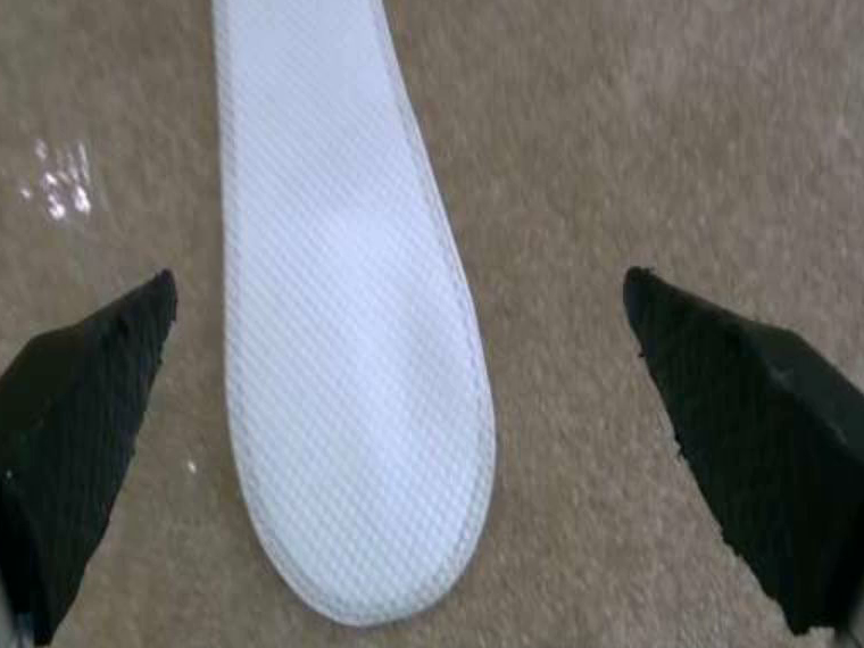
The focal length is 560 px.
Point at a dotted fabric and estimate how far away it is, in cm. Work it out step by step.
Location: (363, 410)
Edge pixels: (225, 284), (453, 246)
Span in the image = √((453 − 225)² + (284 − 246)²) = 231 px
Real span ≈ 10.7 cm
Depth = focal length × real span / span in the image = 560 × 10.7 / 231 = 25.9 cm
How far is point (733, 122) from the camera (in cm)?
29.3
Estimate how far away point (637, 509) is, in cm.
24.6
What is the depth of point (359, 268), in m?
0.261
